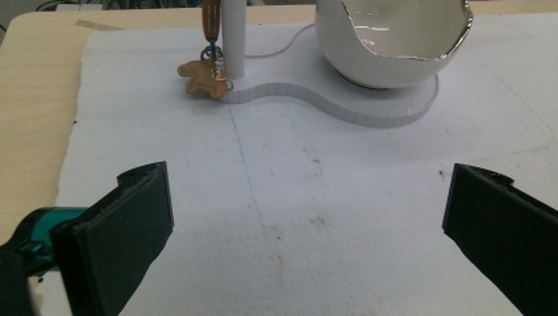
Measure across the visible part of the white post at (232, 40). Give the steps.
Physical size ≈ 1.8 cm
Opposite edges: (223, 40), (244, 40)
Apparent size = 244 − 223 = 21 px
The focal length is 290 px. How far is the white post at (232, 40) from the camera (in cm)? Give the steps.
Distance = focal length × physical size / apparent size = 290 × 1.8 / 21 = 24.9 cm
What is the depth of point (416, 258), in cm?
20.7
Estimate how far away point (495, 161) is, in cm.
27.2
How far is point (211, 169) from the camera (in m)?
0.230
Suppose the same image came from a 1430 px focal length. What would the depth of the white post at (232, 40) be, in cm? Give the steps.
Distance = focal length × physical size / apparent size = 1430 × 1.8 / 21 = 122.6 cm
